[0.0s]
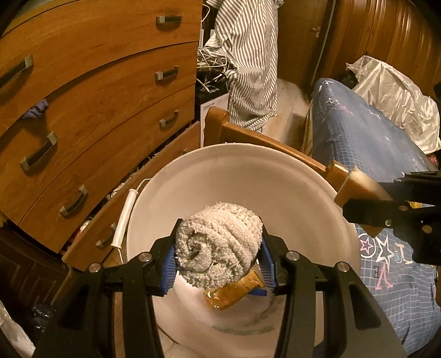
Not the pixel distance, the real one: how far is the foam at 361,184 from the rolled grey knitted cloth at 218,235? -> Roughly 89mm.
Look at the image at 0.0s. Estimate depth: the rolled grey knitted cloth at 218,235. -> Roughly 78mm.
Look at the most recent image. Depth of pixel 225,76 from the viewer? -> Roughly 742mm.
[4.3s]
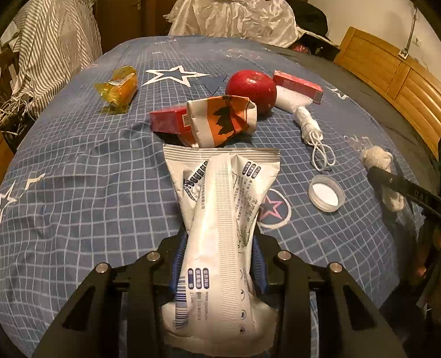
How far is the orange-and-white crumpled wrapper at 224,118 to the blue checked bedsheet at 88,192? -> Roughly 137mm.
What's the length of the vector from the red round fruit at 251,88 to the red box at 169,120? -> Roughly 123mm.
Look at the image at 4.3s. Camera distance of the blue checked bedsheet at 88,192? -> Roughly 121mm.
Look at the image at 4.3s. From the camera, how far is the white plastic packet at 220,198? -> Roughly 96mm.
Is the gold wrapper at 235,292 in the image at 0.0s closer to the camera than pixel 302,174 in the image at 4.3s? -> No.
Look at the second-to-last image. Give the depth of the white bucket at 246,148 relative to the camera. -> Roughly 222mm.
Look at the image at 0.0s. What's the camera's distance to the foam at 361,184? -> Roughly 80mm.
